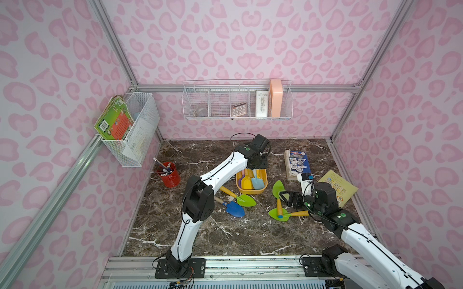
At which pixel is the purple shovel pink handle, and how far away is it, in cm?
(240, 180), 100.6 cm
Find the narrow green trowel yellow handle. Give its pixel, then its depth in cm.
(278, 186), 98.7 cm
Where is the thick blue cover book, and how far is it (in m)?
(297, 162), 1.072 m
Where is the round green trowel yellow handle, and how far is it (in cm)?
(274, 213), 89.4 cm
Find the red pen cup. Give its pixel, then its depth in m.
(167, 170), 0.970 m
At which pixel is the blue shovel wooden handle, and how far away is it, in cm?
(233, 208), 91.8 cm
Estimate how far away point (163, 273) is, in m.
0.736
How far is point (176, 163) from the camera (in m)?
1.112
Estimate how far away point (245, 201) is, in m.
0.945
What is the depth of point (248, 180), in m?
0.992
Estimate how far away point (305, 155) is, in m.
1.115
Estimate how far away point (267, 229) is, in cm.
85.2
